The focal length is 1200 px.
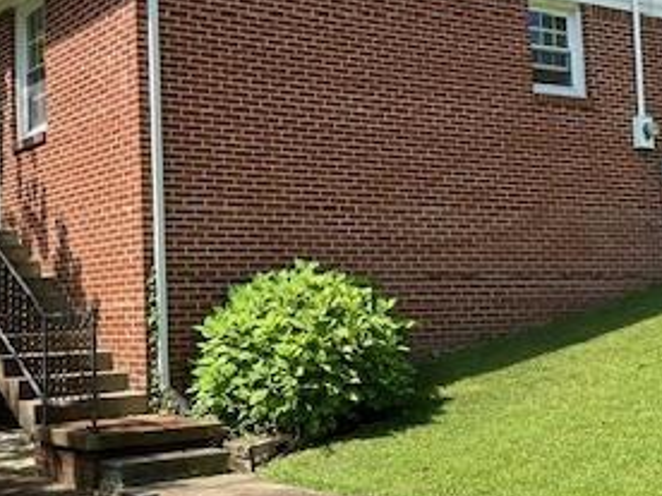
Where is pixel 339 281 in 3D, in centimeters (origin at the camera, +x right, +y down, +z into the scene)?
(6, 27, 991)

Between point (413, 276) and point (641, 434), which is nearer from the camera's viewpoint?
point (641, 434)

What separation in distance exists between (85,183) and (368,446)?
400 cm

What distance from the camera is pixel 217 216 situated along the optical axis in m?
10.7

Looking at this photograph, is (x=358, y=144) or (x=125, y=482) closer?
(x=125, y=482)

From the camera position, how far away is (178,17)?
10.6m

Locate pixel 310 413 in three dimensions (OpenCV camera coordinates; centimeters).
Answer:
(-16, 127, 929)

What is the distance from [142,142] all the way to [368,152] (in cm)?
251

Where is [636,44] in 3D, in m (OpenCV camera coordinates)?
(3.52, -2.37, 14.33)

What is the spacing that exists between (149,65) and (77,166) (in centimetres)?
155

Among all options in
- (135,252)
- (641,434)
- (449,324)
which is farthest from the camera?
(449,324)

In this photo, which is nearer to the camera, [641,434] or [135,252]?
[641,434]

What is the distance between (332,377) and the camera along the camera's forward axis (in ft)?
30.5

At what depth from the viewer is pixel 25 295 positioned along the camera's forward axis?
11.0 meters

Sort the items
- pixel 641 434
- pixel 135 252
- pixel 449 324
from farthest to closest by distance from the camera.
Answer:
pixel 449 324
pixel 135 252
pixel 641 434

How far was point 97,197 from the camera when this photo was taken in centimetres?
1097

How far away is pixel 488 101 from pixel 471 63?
0.44m

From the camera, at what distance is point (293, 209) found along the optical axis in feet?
36.8

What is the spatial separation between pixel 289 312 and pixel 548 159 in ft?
16.1

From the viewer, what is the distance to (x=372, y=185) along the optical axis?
466 inches

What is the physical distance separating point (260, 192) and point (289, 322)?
196 centimetres

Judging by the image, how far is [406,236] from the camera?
12082 millimetres

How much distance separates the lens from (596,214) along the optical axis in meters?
13.7
